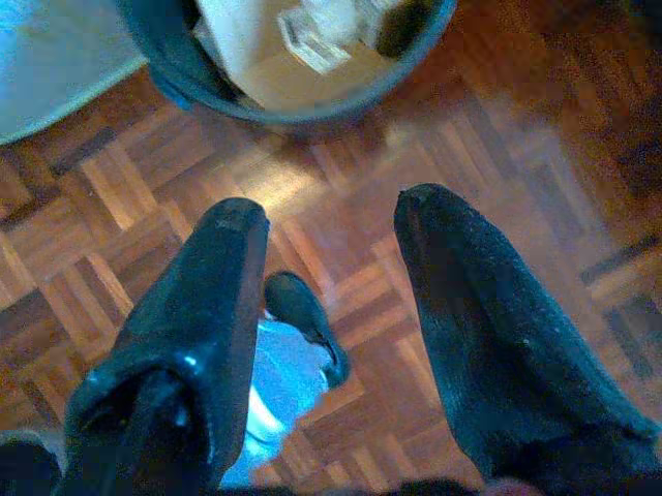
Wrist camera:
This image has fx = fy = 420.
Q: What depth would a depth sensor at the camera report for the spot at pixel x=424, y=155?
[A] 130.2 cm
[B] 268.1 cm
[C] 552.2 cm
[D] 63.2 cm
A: D
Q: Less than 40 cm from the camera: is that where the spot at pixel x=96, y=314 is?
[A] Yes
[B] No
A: B
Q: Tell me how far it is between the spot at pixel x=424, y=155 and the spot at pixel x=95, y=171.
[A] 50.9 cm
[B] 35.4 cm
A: A
